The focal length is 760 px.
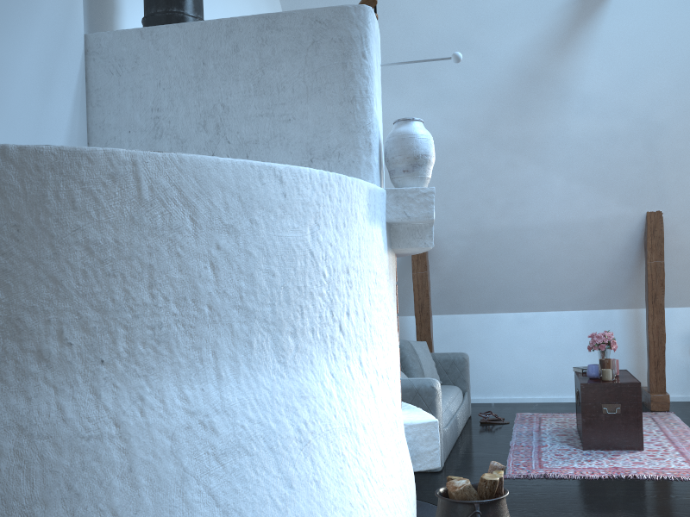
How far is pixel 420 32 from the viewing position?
6295mm

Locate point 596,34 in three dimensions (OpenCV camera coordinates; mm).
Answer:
(1997, -1777, 6057)

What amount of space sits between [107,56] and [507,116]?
419 centimetres

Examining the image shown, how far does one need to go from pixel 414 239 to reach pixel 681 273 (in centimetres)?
524

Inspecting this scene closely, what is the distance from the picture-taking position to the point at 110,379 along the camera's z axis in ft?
6.43

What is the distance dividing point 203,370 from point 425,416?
1.44 m

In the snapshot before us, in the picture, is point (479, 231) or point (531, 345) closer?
point (479, 231)

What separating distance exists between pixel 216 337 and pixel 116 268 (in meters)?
0.33

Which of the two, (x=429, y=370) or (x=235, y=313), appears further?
(x=429, y=370)

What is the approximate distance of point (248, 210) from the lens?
2.22 metres

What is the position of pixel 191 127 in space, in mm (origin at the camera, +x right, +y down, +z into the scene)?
(-612, -523, 3100)

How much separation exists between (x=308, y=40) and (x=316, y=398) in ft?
4.77

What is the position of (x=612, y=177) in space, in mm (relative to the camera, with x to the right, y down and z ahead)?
(2409, -733, 6811)

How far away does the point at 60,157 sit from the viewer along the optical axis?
77.3 inches

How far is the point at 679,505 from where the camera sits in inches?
157

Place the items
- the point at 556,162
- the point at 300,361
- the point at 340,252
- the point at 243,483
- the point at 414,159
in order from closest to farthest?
the point at 243,483, the point at 300,361, the point at 340,252, the point at 414,159, the point at 556,162

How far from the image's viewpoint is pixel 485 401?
8.03 m

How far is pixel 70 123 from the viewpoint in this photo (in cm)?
309

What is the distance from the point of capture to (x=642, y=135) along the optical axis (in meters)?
6.52

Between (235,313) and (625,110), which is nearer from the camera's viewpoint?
(235,313)

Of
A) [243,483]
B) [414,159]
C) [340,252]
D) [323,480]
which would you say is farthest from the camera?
[414,159]

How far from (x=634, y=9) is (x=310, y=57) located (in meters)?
3.91

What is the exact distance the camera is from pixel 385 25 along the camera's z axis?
6.31 m
